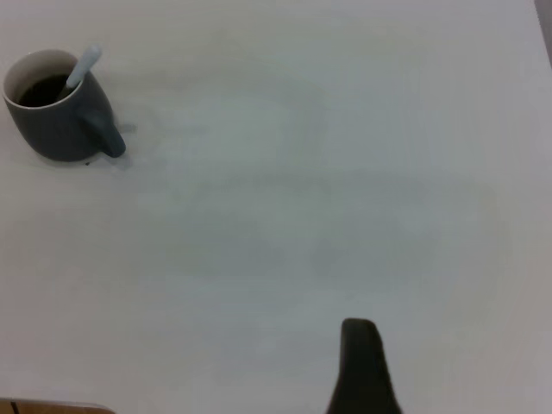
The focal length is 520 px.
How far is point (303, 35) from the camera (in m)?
0.67
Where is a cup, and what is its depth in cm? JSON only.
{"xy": [57, 120], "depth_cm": 52.3}
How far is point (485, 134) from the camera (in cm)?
59.1
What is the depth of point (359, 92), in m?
0.62
